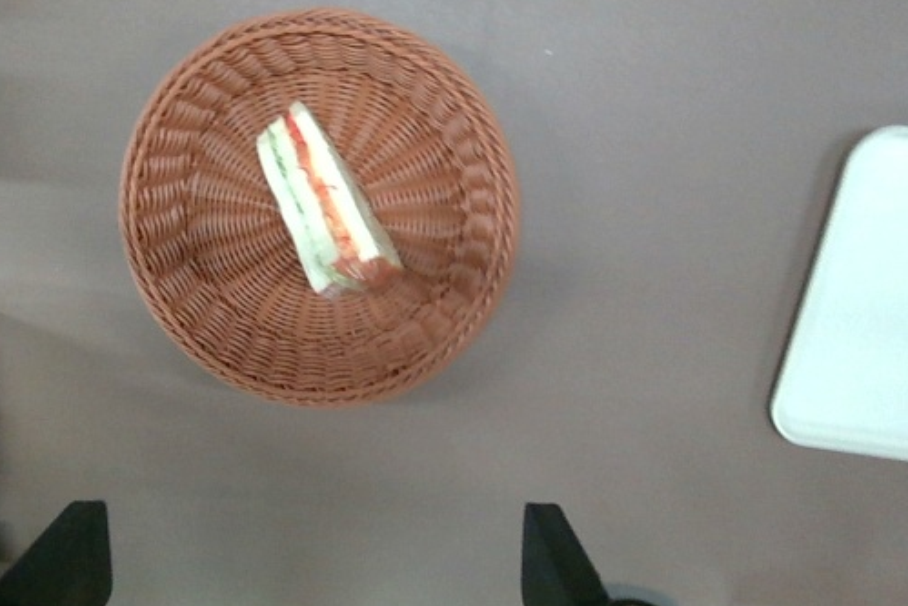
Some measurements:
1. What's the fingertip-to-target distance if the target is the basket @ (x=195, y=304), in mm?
~421 mm
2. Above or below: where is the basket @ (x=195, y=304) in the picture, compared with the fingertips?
Above
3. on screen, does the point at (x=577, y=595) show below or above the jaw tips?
Below
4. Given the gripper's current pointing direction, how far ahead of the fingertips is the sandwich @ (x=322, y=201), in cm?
~32.2 cm
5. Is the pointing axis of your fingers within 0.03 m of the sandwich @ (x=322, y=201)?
No
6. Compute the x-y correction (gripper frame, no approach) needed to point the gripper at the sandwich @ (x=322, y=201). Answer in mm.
Left: 20 mm and up: 58 mm
